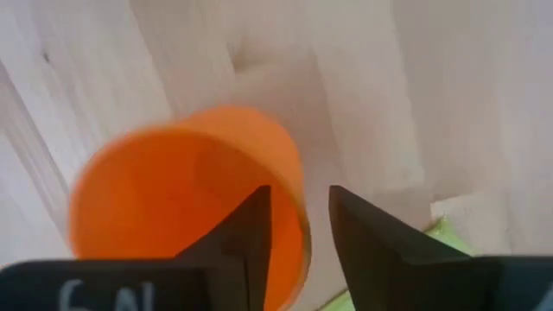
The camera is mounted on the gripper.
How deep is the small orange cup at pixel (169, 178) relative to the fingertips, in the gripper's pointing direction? around 4.4 centimetres
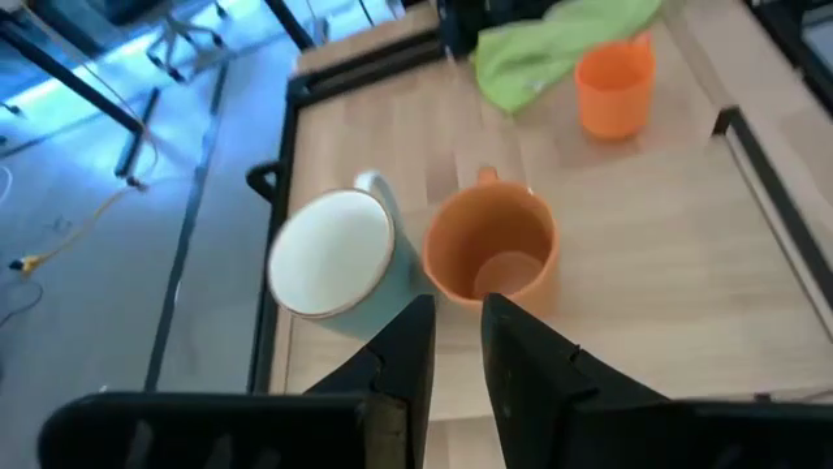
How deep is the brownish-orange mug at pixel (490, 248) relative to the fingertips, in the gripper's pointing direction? around 21.7 centimetres
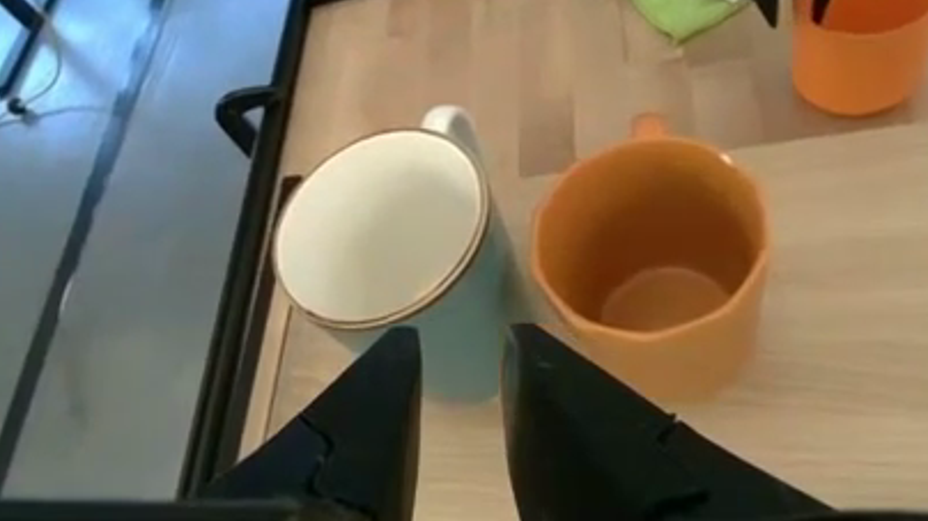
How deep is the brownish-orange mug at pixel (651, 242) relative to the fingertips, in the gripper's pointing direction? around 22.1 centimetres
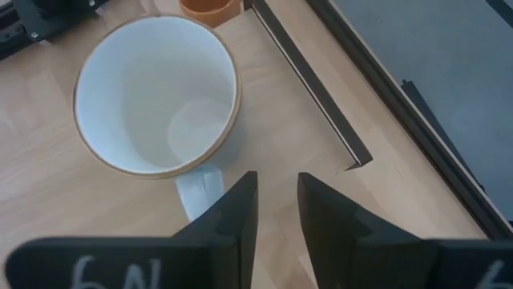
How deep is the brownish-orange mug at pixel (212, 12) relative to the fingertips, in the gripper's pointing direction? around 29.6 centimetres
